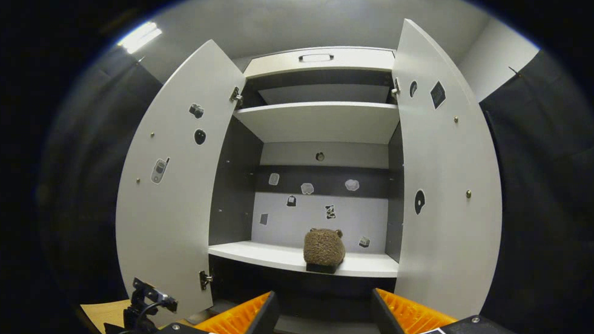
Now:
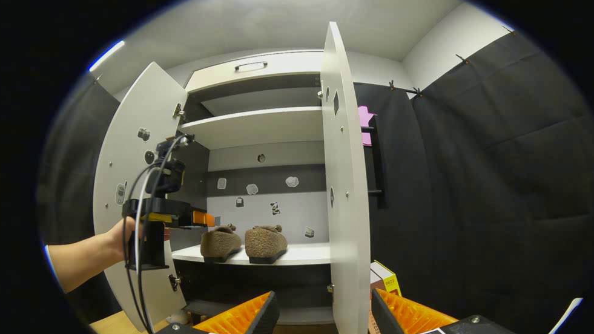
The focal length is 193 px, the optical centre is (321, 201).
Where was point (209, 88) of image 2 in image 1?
[269, 75]
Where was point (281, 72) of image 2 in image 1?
[350, 66]
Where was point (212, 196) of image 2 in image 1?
[262, 191]
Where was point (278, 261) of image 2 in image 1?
[339, 271]
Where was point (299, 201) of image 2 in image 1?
[357, 206]
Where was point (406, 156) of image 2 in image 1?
hidden
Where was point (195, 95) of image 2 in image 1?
[253, 82]
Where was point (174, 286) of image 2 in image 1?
[203, 284]
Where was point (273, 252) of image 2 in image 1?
[338, 260]
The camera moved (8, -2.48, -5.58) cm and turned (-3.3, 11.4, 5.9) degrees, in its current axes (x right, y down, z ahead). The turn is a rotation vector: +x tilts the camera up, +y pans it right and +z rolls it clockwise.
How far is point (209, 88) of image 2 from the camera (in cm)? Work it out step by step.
In image 1: (269, 75)
Lens distortion: too large to triangulate
Depth ≈ 46.3 cm
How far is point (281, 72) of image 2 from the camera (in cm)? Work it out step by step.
In image 1: (350, 66)
Lens distortion: too large to triangulate
Depth ≈ 46.9 cm
